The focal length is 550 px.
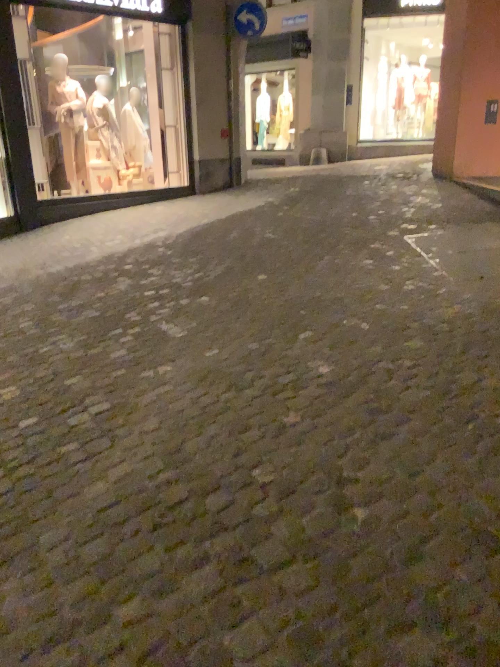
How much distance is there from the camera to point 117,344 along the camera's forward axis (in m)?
3.44

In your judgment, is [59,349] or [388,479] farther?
[59,349]

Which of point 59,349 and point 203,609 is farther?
point 59,349

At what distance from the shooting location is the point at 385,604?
1.45m

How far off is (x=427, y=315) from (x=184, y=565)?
2.23 metres

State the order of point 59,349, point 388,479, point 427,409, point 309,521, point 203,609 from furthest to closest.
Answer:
point 59,349
point 427,409
point 388,479
point 309,521
point 203,609

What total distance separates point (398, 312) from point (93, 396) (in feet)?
6.11

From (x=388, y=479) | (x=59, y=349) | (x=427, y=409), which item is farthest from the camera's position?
(x=59, y=349)

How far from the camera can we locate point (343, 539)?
169 centimetres

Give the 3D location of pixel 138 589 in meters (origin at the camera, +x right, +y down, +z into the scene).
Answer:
(-0.32, 0.76, 1.59)

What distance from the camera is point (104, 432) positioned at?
2447mm

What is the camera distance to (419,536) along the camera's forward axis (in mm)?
1653

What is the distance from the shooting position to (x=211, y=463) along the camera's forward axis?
213 cm

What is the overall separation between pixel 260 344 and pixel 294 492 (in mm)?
1328

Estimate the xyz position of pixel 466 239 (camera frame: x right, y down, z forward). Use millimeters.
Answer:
(1919, -764, 4867)

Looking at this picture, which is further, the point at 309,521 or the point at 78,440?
the point at 78,440

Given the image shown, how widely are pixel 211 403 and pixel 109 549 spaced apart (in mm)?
935

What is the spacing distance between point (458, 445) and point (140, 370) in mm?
1704

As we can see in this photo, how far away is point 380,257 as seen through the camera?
455 cm

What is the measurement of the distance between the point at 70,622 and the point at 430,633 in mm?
948

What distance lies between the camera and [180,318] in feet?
12.3

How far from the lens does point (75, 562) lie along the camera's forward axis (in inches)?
67.8

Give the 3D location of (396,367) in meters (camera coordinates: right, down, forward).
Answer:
(0.72, 0.20, 2.70)
